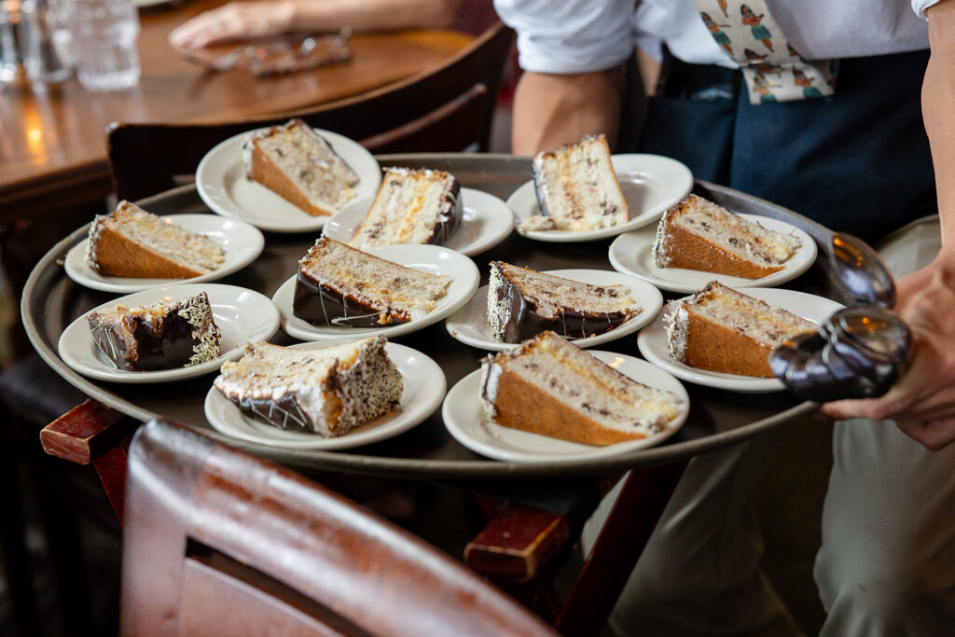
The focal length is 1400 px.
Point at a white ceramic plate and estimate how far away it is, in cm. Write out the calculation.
Location: (546, 446)
Opposite edges: (449, 431), (687, 402)
Size in pixels = √((687 − 449)² + (431 − 402)²) = 240 px
Physical size ≈ 16.2 cm
Depth = focal length × physical size ÷ size in pixels = 1400 × 16.2 ÷ 240 = 94.5 cm
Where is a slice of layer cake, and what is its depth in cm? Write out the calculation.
Location: (570, 394)
Opposite edges: (482, 373), (675, 417)
Size in pixels = √((675 − 482)² + (417 − 373)²) = 198 px
Physical size ≈ 13.5 cm
Depth = focal length × physical size ÷ size in pixels = 1400 × 13.5 ÷ 198 = 95.5 cm
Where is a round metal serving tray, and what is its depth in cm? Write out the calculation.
Location: (450, 354)
Opposite edges: (27, 325), (811, 406)
Size in pixels = √((811 − 27)² + (406 − 325)²) = 788 px
Physical size ≈ 58.1 cm
Depth = focal length × physical size ÷ size in pixels = 1400 × 58.1 ÷ 788 = 103.2 cm
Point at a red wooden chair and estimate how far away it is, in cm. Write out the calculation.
Location: (359, 119)
Opposite edges: (110, 165), (500, 85)
Size in pixels = √((500 − 110)² + (165 − 85)²) = 398 px
Physical size ≈ 43.1 cm
Depth = focal length × physical size ÷ size in pixels = 1400 × 43.1 ÷ 398 = 151.6 cm
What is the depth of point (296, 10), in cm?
209.5
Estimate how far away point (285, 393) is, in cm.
94.5
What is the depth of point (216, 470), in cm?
78.3
